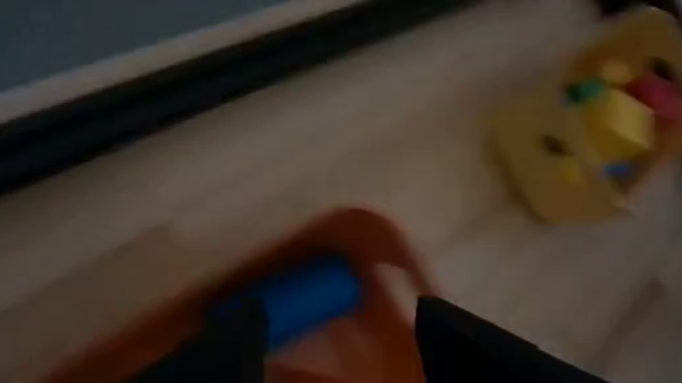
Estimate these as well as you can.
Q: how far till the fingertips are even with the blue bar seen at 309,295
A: 6.5 centimeters
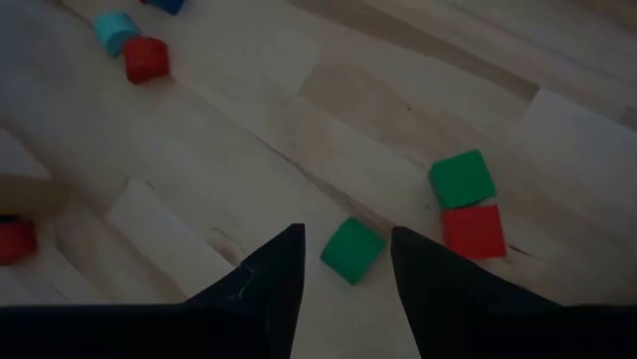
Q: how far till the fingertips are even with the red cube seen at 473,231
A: 7.2 centimeters
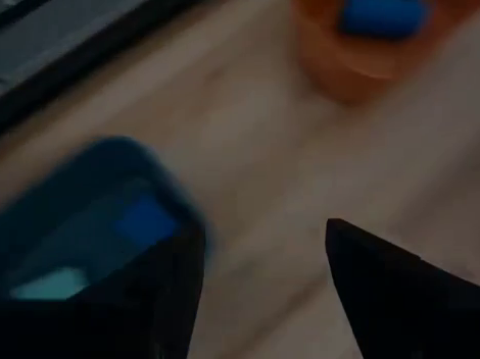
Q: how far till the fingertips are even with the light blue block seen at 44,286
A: 9.6 centimeters
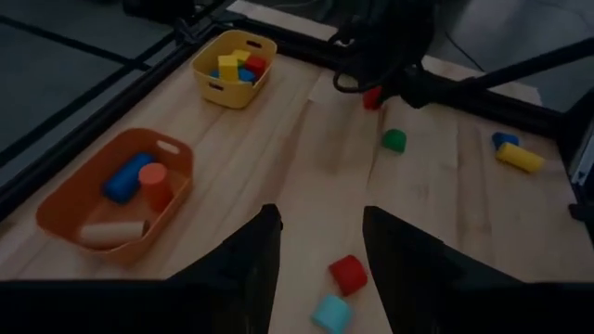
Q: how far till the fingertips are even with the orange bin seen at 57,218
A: 17.3 centimeters
